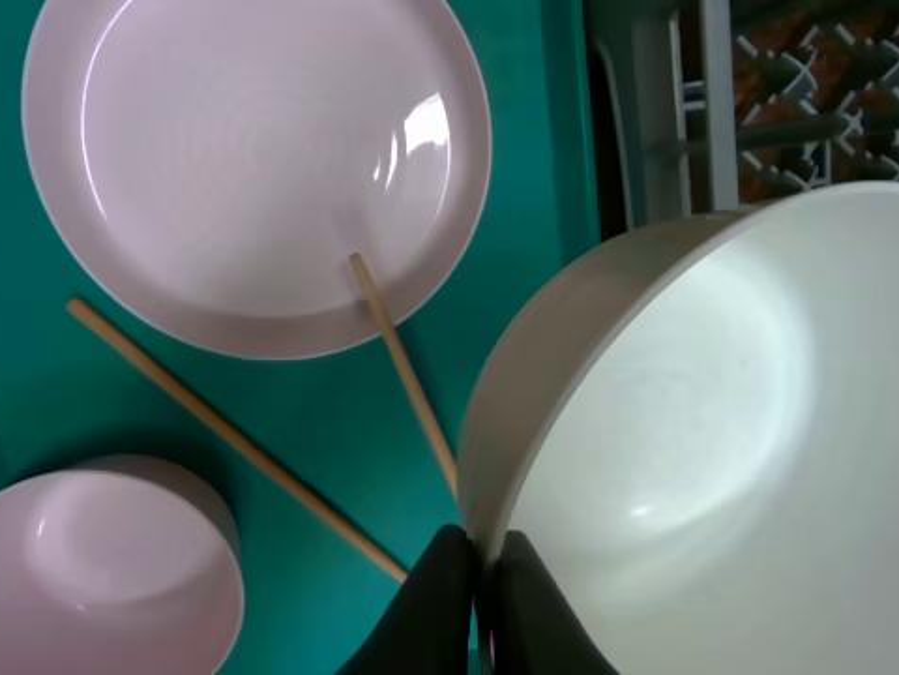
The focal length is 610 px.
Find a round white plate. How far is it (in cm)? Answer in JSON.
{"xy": [259, 130], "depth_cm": 26.5}
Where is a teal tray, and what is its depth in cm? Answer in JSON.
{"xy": [42, 404], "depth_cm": 27.6}
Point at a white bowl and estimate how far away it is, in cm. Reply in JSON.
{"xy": [88, 584], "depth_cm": 29.2}
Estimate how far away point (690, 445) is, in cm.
13.5
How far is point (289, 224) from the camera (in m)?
0.28
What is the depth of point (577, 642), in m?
0.06
